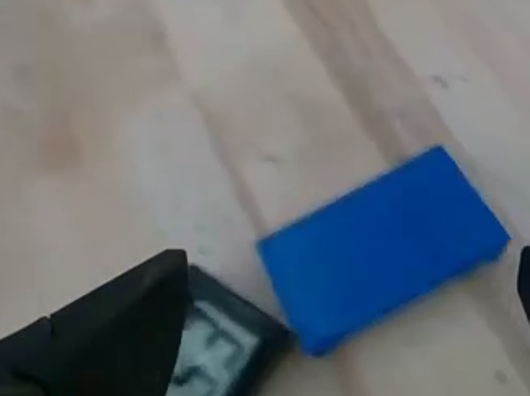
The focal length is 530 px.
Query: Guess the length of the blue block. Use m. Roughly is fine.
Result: 0.06
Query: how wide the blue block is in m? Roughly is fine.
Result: 0.03
